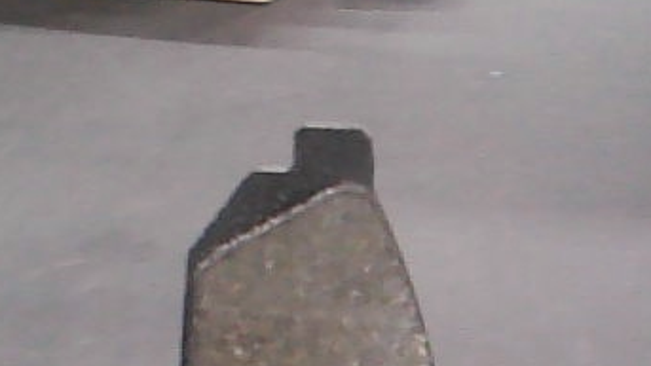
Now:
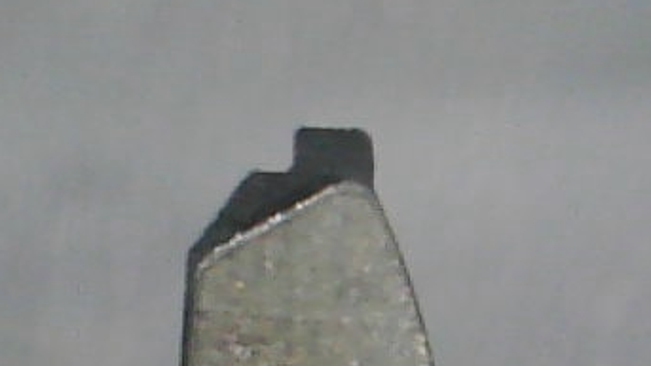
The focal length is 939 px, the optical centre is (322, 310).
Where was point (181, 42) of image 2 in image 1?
[208, 140]
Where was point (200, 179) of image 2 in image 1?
hidden
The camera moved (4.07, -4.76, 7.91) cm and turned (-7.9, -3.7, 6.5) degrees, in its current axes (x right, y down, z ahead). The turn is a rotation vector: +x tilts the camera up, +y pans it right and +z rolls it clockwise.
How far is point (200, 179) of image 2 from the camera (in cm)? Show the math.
In image 1: hidden, so can't triangulate
Depth by eye ≈ 66.1 cm
